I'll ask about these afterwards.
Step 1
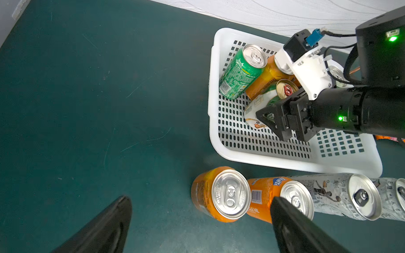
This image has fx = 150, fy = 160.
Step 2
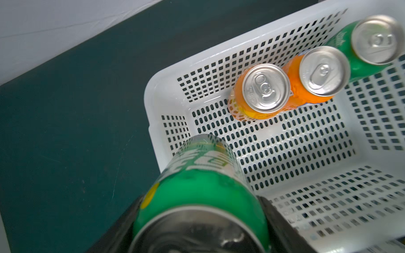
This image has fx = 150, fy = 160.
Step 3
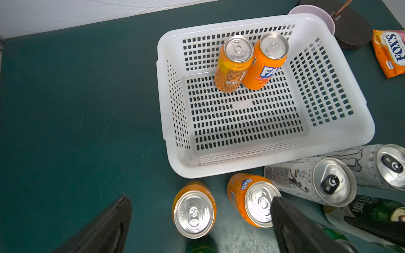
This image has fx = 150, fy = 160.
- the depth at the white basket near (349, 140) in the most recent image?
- It's roughly 241 mm from the lens.
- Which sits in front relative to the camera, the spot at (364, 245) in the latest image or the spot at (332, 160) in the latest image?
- The spot at (332, 160) in the latest image, I think.
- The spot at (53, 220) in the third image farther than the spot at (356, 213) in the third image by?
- It's 58 mm deeper.
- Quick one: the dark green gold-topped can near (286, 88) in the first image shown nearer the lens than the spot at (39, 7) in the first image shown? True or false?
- true
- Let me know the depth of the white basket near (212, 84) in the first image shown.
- I'd say 254 mm.
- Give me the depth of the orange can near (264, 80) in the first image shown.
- 315 mm.
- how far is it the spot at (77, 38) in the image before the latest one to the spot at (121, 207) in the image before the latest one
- It's about 341 mm.
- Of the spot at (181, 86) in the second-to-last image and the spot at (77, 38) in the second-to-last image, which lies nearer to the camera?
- Pretty sure it's the spot at (181, 86) in the second-to-last image.
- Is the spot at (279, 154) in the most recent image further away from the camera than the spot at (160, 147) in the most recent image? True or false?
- false
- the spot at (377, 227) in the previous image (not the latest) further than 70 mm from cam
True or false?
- true
